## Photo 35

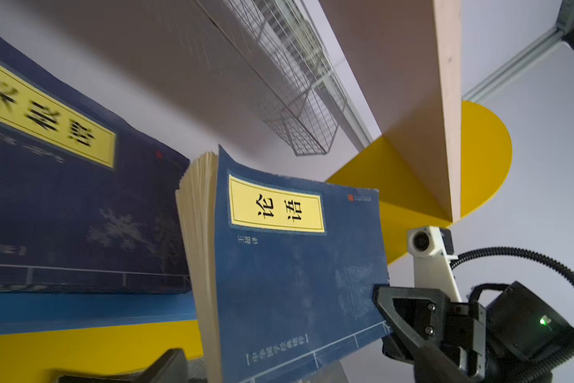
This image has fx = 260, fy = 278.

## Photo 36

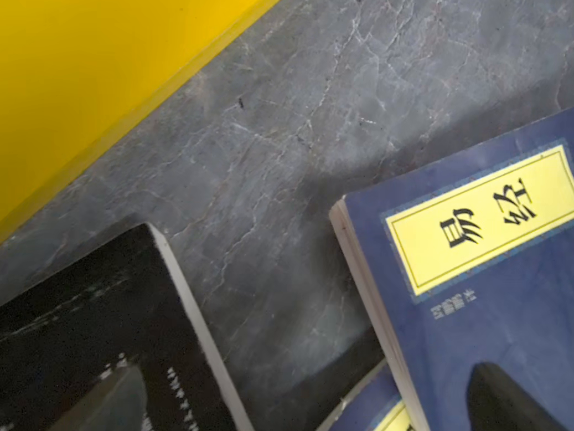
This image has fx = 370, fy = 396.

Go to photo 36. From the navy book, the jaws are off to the left as seen in the photo.
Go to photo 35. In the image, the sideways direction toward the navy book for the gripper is left.
